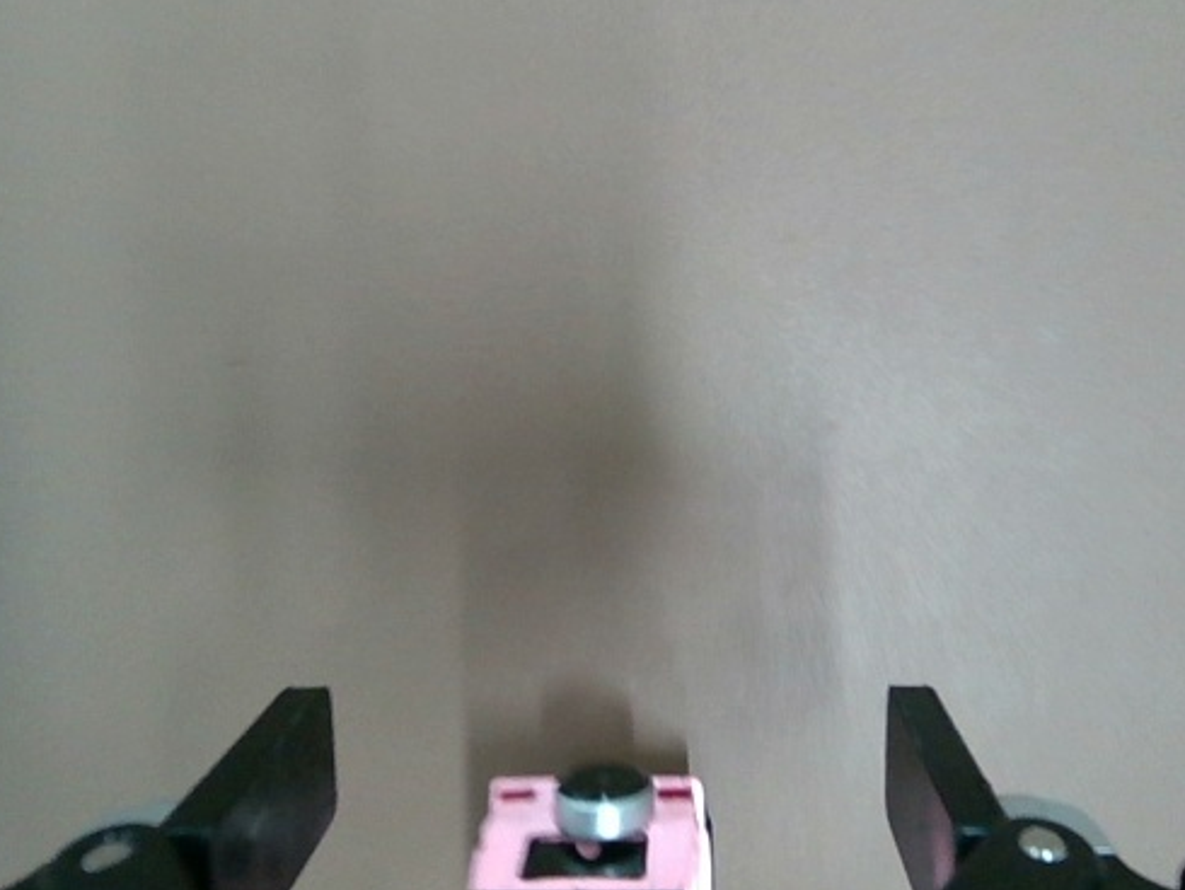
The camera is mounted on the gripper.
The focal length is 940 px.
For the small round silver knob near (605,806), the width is 1.9 cm.
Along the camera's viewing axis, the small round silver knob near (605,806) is 18.6 cm out.
